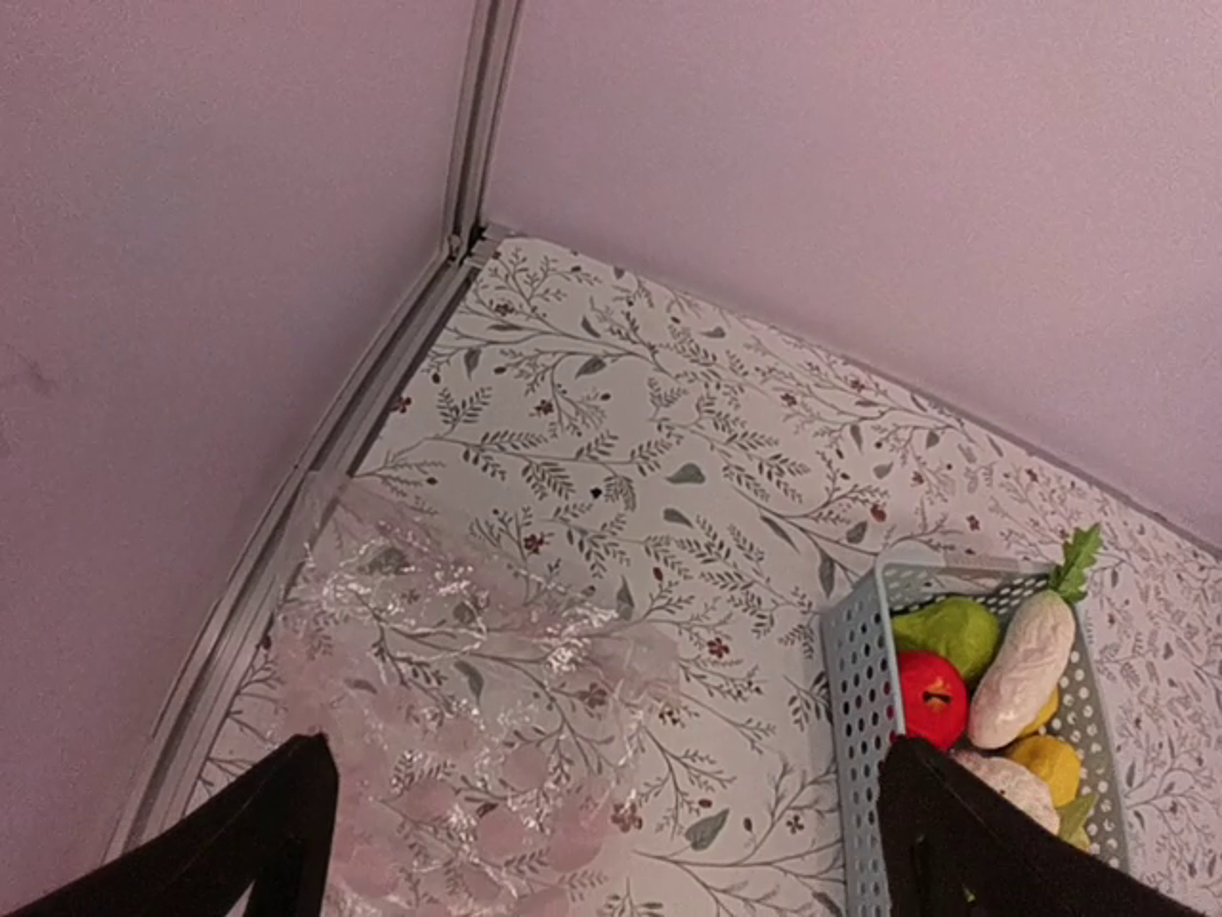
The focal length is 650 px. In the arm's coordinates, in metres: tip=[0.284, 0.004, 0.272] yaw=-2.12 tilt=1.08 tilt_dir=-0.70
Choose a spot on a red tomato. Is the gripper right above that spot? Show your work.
Red tomato: at (930, 686)
Spot straight below the gripper: (476, 825)
Gap right in the picture ≈ 0.261 m
Gap up in the picture ≈ 0.070 m
Picture right, in the arm's axes = (cos(yaw), sin(yaw)) = (cos(-2.12), sin(-2.12)) = (-0.522, -0.853)
Picture up, in the arm's axes = (-sin(yaw), cos(yaw)) = (0.853, -0.522)
Move = gap right × picture right + gap up × picture up = 0.261 × (-0.522, -0.853) + 0.070 × (0.853, -0.522) = (-0.077, -0.259) m
Target = tip + move = (0.284, 0.004) + (-0.077, -0.259) = (0.207, -0.255) m
Length of the move = √((-0.077)² + (-0.259)²) = 0.270 m
Lined up (within 0.02 m)? 0.270 ≥ 0.02, so no
